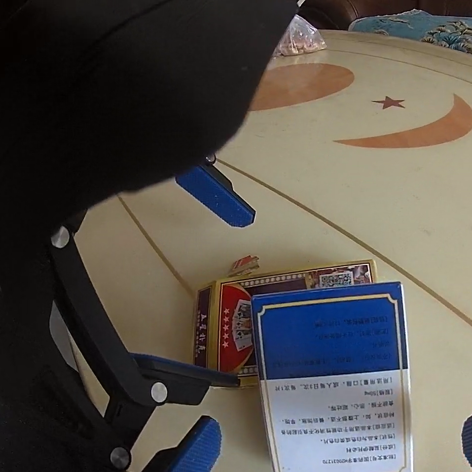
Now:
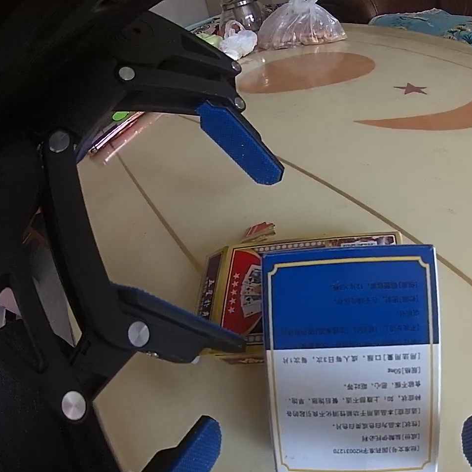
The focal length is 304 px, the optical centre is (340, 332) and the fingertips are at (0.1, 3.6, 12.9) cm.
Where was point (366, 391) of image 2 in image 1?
[347, 411]
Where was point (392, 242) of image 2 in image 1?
[367, 273]
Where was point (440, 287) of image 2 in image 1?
[408, 318]
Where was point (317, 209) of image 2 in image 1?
[298, 238]
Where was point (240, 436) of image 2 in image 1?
[241, 450]
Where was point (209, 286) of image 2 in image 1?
[202, 320]
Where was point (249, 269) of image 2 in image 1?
[237, 304]
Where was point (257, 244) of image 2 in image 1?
[242, 278]
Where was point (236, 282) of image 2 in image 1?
[227, 318]
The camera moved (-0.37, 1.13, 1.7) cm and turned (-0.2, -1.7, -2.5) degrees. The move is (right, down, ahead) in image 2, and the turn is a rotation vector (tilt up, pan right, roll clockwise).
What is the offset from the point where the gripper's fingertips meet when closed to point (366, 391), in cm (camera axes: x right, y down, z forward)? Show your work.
In image 1: (347, 411)
Lens distortion: too large to triangulate
Depth by eye ≈ 10.1 cm
Right of the camera = (x − centre x) × depth ÷ focal length = (366 − 340) × 10.1 ÷ 304 = 0.9 cm
Down from the camera = (y − centre y) × depth ÷ focal length = (391 − 332) × 10.1 ÷ 304 = 2.0 cm
Offset = (right, down, depth) − fingertips = (0.9, 2.0, 10.1) − (0.1, 3.6, 12.9) = (0.8, -1.6, -2.8) cm
Is that point where the fingertips would close? no
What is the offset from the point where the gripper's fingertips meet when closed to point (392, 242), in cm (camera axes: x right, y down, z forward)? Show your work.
In image 1: (367, 273)
Lens distortion: too large to triangulate
Depth by eye ≈ 14.3 cm
Right of the camera ≈ 2.6 cm
Down from the camera ≈ -4.4 cm
Offset = (right, down, depth) − fingertips = (2.6, -4.4, 14.3) − (0.1, 3.6, 12.9) = (2.5, -8.0, 1.4) cm
Is that point where the fingertips would close? no
